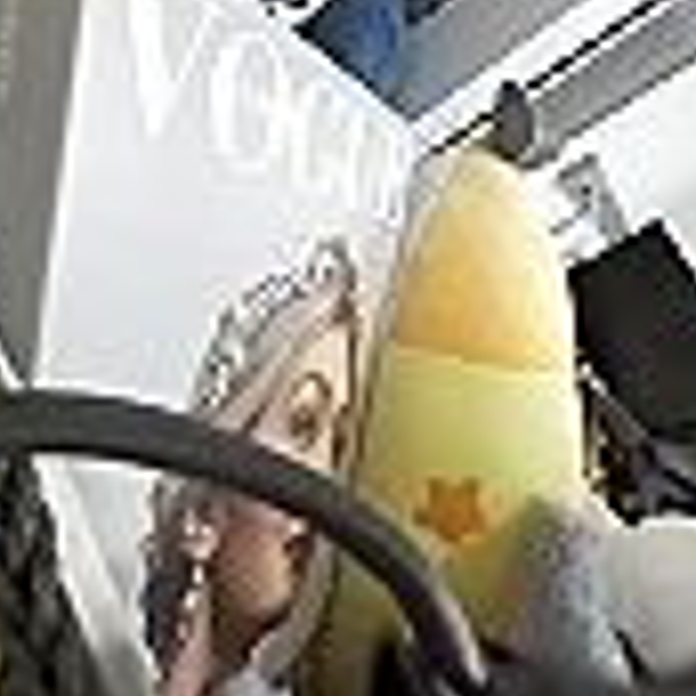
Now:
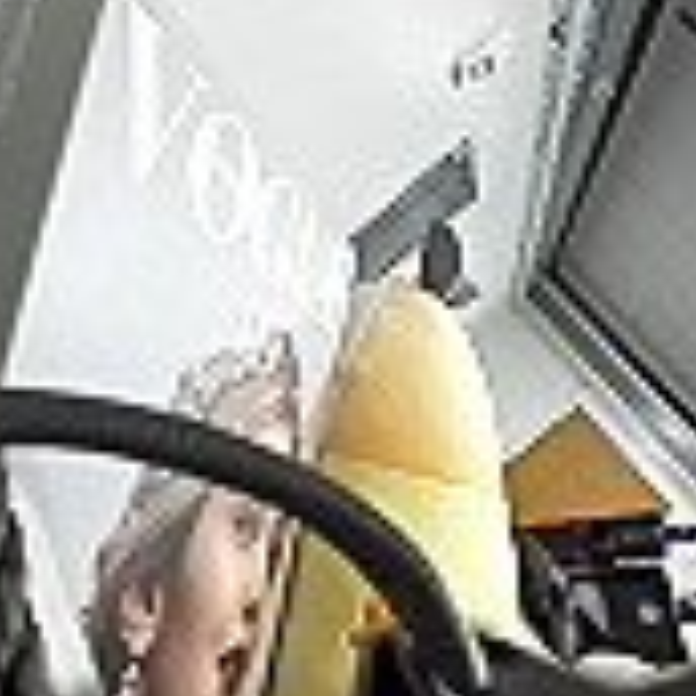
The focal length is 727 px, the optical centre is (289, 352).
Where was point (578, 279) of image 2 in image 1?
out of view
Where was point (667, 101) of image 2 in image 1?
out of view
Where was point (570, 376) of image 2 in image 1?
out of view
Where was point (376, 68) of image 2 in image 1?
out of view
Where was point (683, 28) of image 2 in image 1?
out of view
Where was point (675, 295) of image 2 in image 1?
out of view
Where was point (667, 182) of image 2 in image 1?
out of view
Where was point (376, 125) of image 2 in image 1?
out of view
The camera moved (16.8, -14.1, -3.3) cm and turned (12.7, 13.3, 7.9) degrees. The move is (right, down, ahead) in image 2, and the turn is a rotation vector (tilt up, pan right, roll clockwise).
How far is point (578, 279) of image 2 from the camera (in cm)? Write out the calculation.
Match in image 1: out of view, so can't triangulate
Depth ≈ 364.4 cm
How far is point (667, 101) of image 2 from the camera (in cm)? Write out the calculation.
Match in image 1: out of view, so can't triangulate
Depth ≈ 207.4 cm
